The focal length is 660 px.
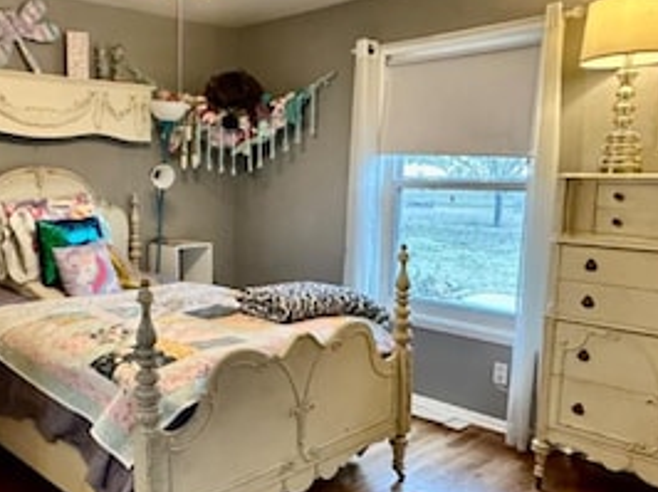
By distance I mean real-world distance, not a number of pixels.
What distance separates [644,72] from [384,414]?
6.03 ft

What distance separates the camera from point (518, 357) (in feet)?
11.5

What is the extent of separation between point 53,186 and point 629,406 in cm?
299

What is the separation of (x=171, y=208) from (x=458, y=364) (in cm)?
203

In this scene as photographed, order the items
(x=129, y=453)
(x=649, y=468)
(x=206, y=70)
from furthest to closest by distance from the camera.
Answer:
1. (x=206, y=70)
2. (x=649, y=468)
3. (x=129, y=453)

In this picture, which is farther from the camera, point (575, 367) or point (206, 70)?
point (206, 70)

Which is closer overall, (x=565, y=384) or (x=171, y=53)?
(x=565, y=384)

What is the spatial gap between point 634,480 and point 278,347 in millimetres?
1847

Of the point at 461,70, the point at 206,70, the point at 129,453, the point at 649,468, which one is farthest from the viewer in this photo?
the point at 206,70

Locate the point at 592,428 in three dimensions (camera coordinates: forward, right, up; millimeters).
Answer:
(3021, 1026, -753)

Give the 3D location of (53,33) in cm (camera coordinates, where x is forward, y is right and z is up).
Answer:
(357, -160, 123)

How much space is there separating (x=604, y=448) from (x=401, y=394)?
0.80 meters

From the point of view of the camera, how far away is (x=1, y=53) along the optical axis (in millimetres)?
3341

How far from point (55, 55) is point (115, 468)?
2577 millimetres

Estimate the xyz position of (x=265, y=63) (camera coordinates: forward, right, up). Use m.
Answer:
(4.54, -0.47, 1.25)

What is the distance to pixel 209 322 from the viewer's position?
2777mm

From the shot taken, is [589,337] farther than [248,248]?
No

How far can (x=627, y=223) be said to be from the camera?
9.86ft

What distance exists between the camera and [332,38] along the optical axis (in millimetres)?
4161

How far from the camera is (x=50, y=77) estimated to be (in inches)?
137

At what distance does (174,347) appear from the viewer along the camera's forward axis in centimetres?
234

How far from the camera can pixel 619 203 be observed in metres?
3.02

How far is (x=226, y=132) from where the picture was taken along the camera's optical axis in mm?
4283
